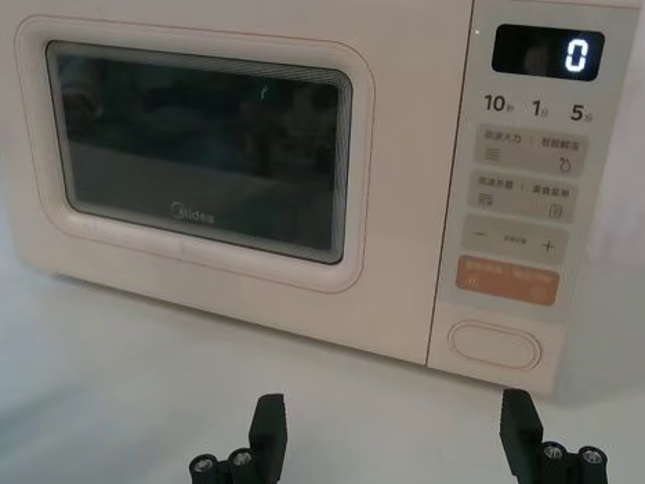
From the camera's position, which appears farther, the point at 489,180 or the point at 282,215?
the point at 282,215

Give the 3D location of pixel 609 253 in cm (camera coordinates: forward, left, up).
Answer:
(62.0, -34.1, -1.4)

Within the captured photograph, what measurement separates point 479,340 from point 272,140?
18.1 centimetres

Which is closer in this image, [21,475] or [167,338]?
[21,475]

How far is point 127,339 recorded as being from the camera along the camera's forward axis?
39.8cm

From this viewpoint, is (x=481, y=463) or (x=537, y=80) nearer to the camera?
(x=537, y=80)

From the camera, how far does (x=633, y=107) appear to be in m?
0.557

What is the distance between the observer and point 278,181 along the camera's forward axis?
1.169ft

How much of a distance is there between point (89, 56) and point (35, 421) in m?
0.228

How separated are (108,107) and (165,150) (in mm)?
48

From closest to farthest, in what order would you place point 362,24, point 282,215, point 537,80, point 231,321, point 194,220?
point 537,80 → point 362,24 → point 282,215 → point 194,220 → point 231,321

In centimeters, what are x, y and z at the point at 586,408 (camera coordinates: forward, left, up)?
(34.4, -17.3, -10.9)

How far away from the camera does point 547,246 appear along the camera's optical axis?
29.8 cm

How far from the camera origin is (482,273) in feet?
1.044

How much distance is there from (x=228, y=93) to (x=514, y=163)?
0.586ft

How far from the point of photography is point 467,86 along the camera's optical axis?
283 millimetres

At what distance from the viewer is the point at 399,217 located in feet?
1.071

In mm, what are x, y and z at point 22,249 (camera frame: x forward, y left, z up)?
(457, 240, -6)

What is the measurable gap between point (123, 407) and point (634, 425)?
31.7 centimetres

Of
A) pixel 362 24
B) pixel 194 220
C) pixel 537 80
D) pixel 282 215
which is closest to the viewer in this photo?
pixel 537 80

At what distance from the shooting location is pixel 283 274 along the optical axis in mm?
376

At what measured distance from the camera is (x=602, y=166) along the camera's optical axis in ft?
0.894

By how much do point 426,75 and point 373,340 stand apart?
17.7cm
